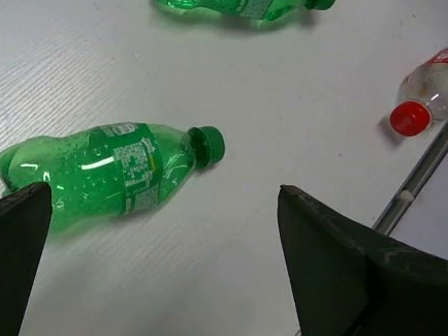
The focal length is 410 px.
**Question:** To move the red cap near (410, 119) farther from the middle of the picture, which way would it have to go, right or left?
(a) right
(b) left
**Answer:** a

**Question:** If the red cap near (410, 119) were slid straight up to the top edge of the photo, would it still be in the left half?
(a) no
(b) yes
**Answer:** a

